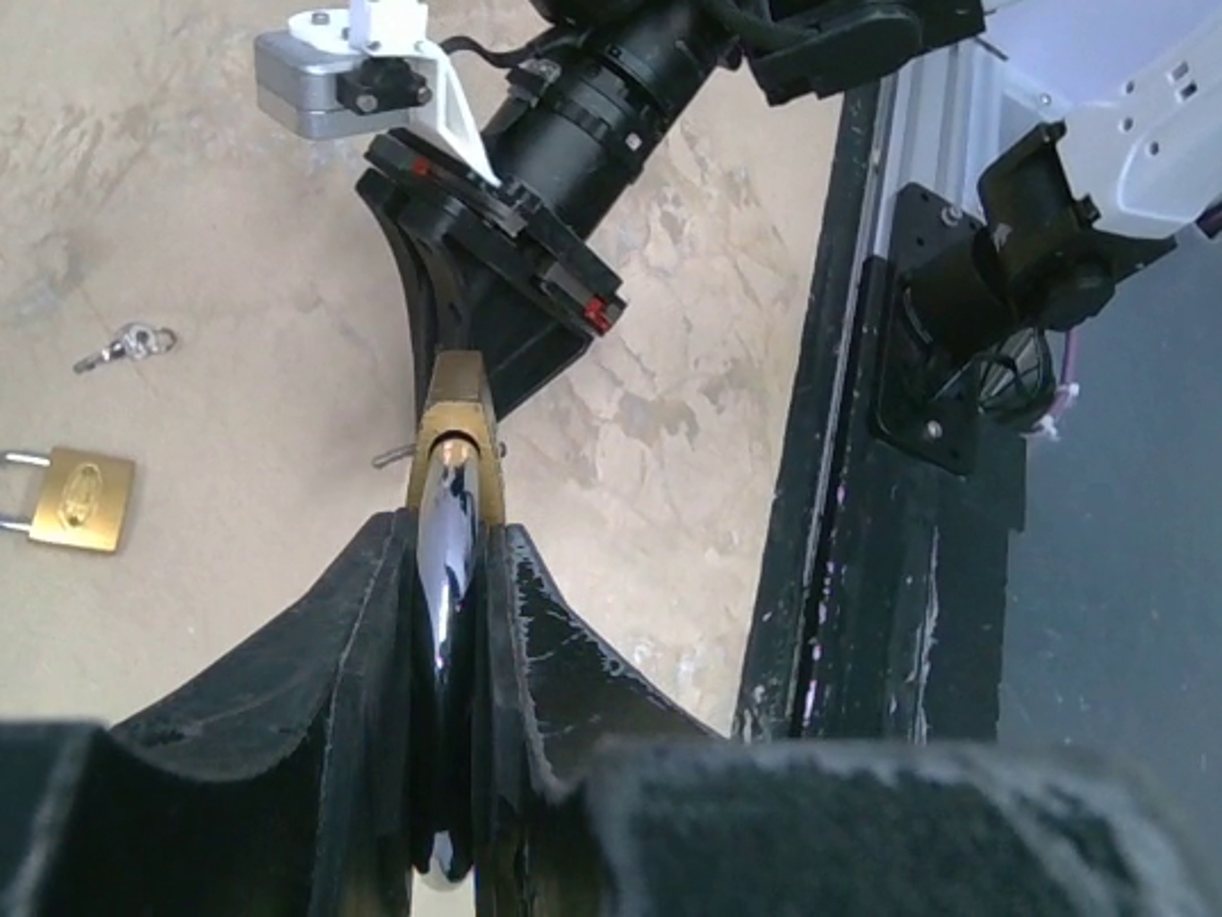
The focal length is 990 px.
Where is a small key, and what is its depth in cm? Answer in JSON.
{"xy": [137, 342], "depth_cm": 41.4}
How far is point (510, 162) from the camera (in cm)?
35.0
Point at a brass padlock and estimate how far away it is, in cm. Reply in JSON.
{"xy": [76, 519], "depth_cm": 36.7}
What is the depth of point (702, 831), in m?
0.03
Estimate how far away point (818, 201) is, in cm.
62.5
